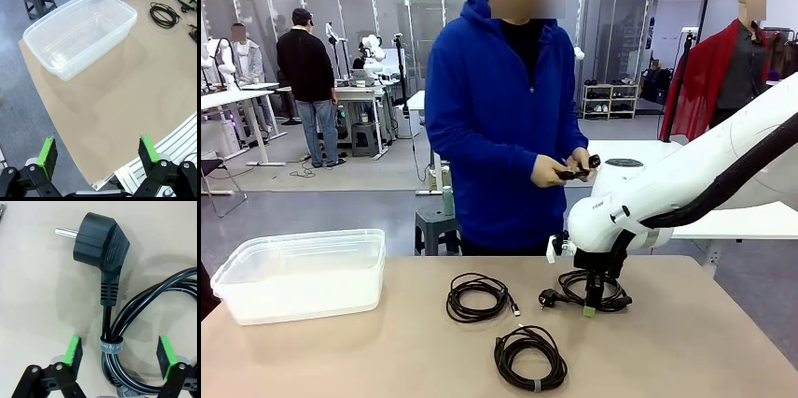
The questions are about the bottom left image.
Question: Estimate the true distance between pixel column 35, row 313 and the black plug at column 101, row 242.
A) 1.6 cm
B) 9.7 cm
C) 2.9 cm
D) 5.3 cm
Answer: B

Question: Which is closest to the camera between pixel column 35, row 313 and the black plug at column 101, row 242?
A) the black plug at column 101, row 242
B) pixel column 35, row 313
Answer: A

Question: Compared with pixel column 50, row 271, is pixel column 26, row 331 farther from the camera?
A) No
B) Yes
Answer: B

